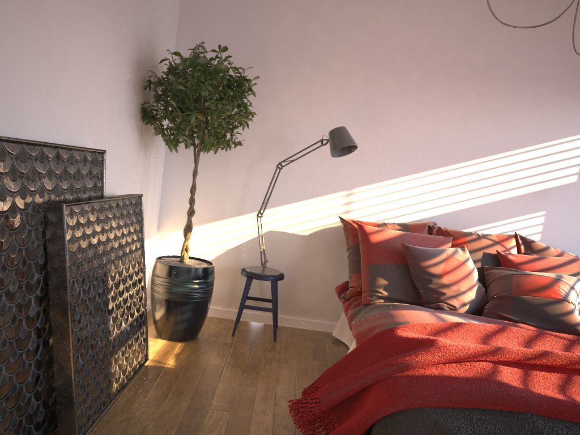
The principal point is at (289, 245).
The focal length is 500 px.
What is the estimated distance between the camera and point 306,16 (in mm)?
3846

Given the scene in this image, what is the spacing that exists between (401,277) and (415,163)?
3.61 ft

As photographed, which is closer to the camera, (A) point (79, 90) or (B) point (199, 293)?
(A) point (79, 90)

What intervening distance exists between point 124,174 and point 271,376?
5.09 ft

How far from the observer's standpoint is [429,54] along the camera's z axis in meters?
3.87

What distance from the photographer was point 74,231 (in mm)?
2085

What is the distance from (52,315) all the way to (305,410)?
1116 mm

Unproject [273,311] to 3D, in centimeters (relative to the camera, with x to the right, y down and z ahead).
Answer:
(-12, 49, 373)

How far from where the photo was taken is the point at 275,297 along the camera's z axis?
3.73 meters

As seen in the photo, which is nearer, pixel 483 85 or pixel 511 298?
pixel 511 298

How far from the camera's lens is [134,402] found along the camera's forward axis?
2547 millimetres

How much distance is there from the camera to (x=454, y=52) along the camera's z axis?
152 inches

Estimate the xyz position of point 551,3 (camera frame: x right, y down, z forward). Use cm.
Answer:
(199, -184, 381)

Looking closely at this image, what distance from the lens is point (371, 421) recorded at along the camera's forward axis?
1971mm

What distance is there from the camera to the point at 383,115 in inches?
155

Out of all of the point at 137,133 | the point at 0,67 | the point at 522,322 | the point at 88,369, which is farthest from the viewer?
the point at 137,133

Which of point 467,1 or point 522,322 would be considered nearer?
point 522,322

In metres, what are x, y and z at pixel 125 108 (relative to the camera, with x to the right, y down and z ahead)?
(-0.98, -0.81, 2.98)

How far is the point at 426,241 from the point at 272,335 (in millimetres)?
1363

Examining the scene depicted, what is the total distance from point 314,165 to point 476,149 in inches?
50.6

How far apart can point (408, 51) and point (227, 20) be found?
141 cm

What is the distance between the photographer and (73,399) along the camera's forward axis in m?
2.07

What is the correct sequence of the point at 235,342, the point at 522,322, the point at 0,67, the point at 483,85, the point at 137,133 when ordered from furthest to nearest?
the point at 483,85 > the point at 235,342 > the point at 137,133 > the point at 522,322 > the point at 0,67
